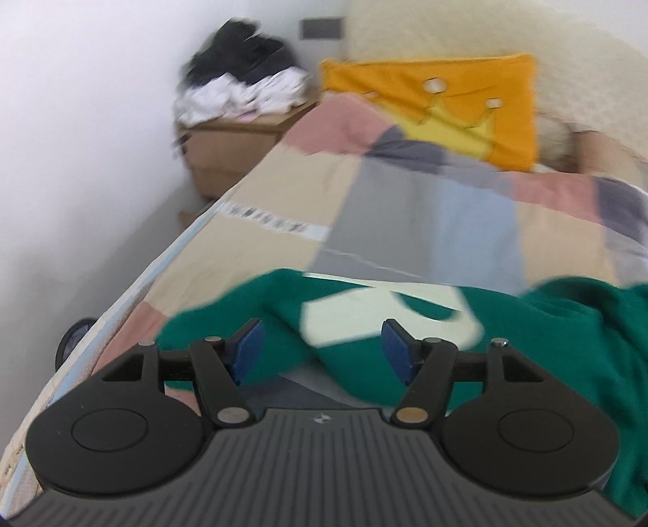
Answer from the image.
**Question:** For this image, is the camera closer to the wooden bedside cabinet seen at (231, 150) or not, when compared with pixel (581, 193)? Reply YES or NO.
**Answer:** NO.

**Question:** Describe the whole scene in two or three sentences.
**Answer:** A bed with a multicoloured patchwork-patterned cover has a green and white piece of fabric lying across it and an orange pillow with a yellow crown design near the headboard. Beside the bed, against a pale wall, is a wooden cabinet with black and white cloth piled on top. The dark gripper with blue-tipped fingers fills the bottom of the view.

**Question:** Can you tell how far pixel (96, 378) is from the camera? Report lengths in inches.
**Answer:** 2.5

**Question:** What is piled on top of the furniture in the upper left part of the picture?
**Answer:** It is a heap of black and white cloth.

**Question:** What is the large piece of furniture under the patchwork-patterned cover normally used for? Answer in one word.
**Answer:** Sleeping

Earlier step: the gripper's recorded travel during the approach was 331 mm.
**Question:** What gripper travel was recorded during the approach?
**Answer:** The recorded gripper travel was 331 mm.

